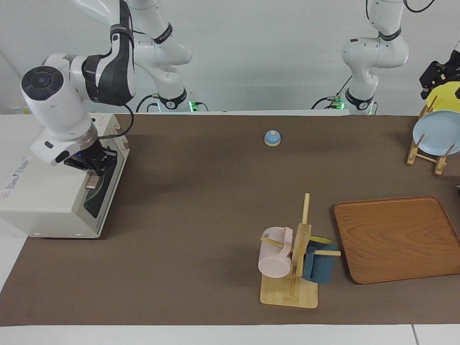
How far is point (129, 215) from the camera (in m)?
0.964
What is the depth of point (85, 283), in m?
0.837
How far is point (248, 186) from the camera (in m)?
1.038
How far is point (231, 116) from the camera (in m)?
1.241
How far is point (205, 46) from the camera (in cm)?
164.9
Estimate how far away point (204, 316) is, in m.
0.792
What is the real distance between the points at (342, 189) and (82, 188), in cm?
80.2
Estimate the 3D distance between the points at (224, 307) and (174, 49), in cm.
89.1
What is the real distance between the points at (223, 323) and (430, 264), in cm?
62.5
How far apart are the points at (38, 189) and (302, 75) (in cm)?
149.5
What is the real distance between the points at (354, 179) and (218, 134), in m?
0.553
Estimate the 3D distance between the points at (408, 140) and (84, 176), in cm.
113.3
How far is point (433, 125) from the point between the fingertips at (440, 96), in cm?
35.0
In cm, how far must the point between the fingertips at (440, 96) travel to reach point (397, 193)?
38.5
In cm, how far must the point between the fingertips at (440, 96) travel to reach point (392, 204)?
39.1
